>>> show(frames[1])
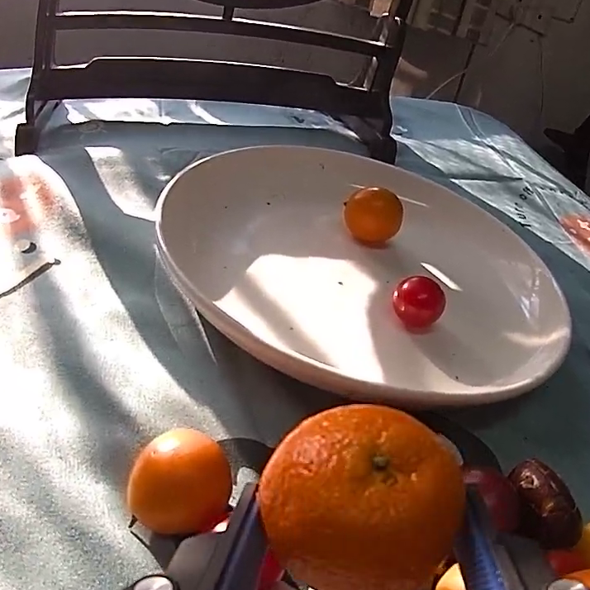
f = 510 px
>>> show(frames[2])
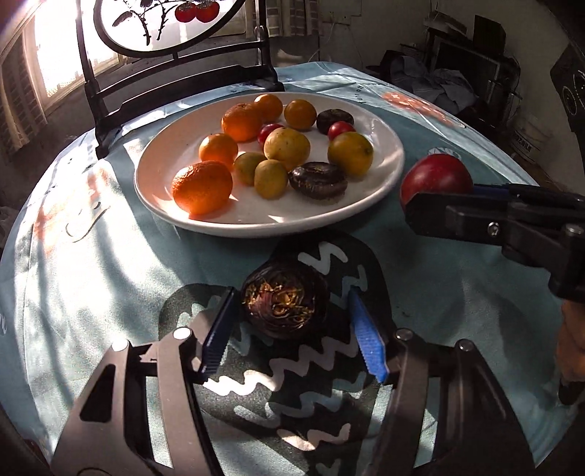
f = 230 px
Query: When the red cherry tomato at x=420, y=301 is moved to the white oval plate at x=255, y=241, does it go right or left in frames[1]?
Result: left
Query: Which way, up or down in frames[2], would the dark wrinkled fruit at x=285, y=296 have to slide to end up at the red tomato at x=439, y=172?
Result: up
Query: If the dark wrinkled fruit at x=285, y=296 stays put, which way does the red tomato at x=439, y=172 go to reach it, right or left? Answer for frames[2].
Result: left
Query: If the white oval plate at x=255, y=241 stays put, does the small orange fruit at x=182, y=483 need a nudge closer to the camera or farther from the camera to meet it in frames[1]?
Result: farther
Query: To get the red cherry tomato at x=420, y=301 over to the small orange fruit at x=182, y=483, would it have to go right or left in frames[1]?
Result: left
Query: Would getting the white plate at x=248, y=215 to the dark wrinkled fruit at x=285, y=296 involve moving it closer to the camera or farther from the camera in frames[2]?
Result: closer
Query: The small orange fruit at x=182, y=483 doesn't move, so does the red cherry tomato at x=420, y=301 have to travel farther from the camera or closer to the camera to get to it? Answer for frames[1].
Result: closer
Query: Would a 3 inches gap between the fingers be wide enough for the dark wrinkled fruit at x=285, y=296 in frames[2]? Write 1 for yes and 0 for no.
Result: 1
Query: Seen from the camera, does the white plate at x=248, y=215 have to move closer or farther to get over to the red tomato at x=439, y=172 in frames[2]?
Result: closer
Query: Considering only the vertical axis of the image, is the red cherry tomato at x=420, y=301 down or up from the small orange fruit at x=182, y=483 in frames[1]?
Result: up
